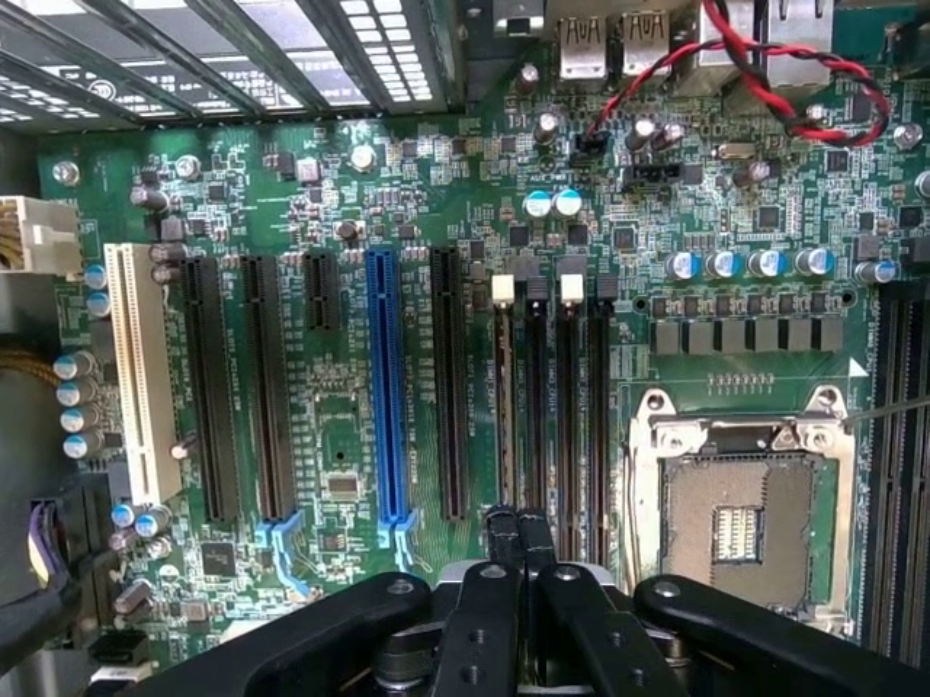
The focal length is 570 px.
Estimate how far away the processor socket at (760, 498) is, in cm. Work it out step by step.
Real size ≈ 7.8 cm
Edge pixels: (619, 495), (853, 501)
Apparent size = √((853 - 619)² + (501 - 495)²) = 234 px
Depth = focal length × real size / apparent size = 570 × 7.8 / 234 = 19.0 cm
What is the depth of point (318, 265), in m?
0.181
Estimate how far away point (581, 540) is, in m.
0.194
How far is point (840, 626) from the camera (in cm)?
19.5
